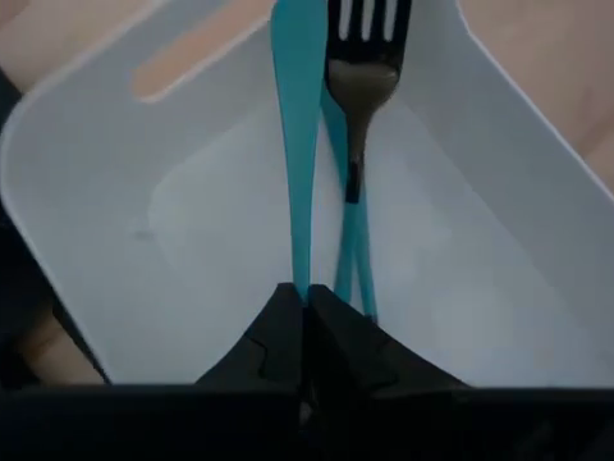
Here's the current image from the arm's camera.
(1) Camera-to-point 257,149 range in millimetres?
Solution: 184
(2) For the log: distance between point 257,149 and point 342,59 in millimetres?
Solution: 59
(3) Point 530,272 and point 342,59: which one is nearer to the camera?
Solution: point 342,59
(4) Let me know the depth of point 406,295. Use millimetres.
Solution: 178
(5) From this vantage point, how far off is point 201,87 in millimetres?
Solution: 181
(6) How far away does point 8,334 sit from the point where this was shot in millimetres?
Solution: 156
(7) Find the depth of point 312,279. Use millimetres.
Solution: 177
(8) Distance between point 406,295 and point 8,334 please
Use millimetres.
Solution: 164
